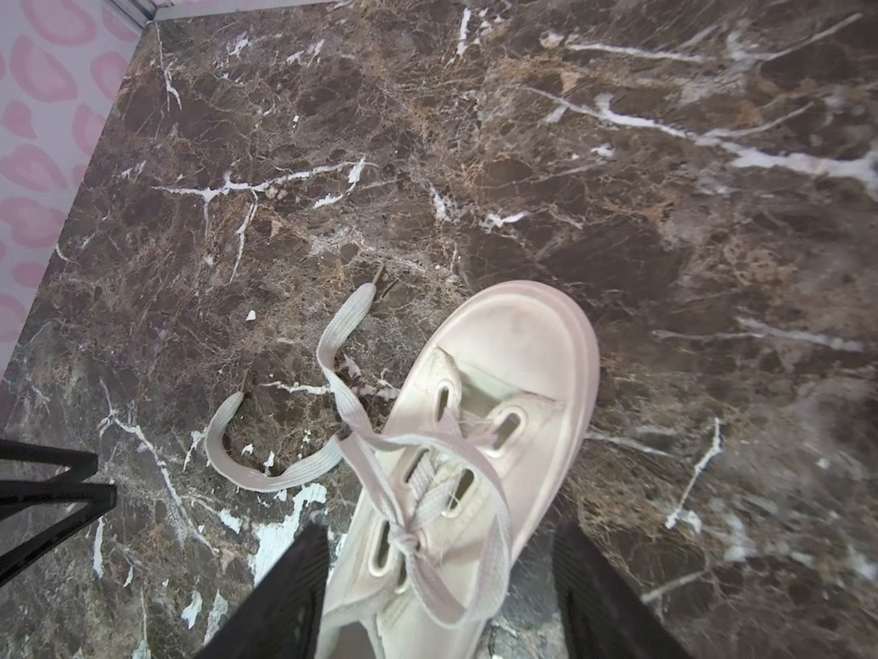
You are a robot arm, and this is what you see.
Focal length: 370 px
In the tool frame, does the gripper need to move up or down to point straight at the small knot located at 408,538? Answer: Down
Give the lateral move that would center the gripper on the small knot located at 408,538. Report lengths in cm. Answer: Left by 1.1cm
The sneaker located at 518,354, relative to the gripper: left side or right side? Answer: Right
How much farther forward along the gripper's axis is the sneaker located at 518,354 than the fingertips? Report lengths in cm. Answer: 8.8cm
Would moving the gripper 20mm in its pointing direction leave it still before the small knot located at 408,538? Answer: Yes
